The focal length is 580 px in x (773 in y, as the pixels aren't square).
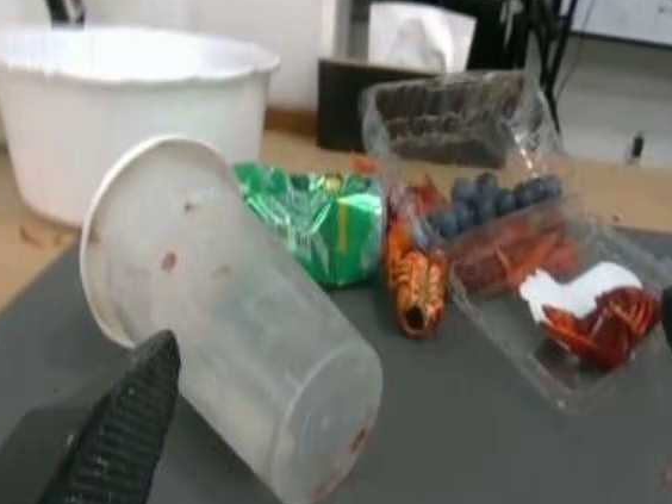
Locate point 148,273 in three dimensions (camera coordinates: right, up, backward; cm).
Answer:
(-8.1, -0.7, -25.6)

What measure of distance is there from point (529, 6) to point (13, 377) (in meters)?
1.879

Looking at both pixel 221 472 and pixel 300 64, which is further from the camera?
pixel 300 64

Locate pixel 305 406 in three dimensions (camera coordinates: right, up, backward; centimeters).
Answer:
(-1.1, -4.3, -21.5)

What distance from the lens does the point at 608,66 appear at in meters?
2.573

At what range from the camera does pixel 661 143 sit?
8.766 ft

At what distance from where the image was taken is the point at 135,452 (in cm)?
10.2

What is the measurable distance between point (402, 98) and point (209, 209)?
0.185 metres

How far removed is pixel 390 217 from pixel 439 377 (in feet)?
0.367

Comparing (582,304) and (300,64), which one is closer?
(582,304)

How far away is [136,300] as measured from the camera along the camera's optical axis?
0.852 ft

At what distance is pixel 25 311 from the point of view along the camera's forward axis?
0.343 m

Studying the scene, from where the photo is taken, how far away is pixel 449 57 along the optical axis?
2.283ft

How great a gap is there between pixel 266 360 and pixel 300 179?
0.670 ft

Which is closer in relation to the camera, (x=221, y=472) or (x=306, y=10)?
(x=221, y=472)

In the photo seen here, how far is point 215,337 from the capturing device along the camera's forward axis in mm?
231

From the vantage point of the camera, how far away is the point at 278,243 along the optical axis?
26.2cm
